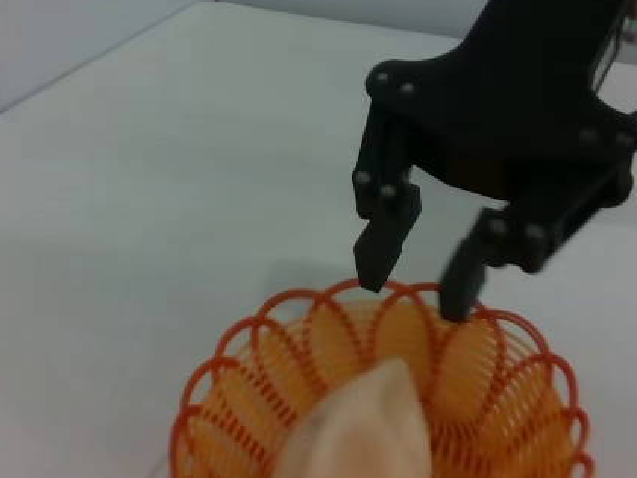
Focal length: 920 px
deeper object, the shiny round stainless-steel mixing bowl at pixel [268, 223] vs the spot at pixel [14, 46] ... Not in view
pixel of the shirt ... No shirt visible
the spot at pixel [176, 346] camera range ... 0.46 metres
the spot at pixel [349, 216]/the spot at pixel [147, 15] farther from lens ... The spot at pixel [147, 15]
